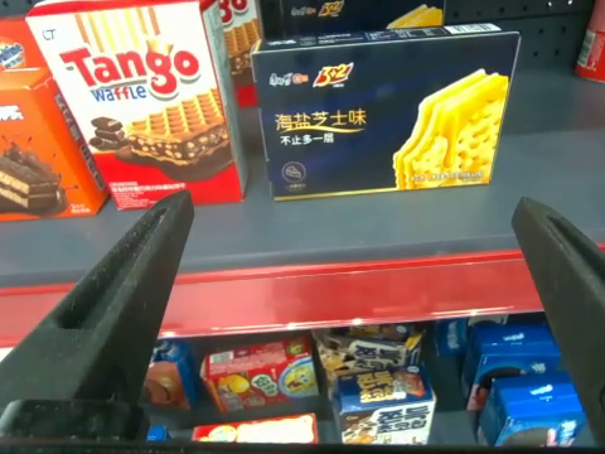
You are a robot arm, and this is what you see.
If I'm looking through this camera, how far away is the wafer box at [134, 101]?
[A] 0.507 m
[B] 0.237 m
[B]
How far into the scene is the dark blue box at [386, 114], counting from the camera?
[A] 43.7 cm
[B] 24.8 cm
[B]
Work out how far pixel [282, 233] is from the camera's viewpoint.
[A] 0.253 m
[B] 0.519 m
[A]
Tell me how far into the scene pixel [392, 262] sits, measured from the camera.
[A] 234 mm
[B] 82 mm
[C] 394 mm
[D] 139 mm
[A]
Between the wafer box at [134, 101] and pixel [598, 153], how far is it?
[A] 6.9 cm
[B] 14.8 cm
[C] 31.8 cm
[C]
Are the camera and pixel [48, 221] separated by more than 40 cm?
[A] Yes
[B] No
[B]
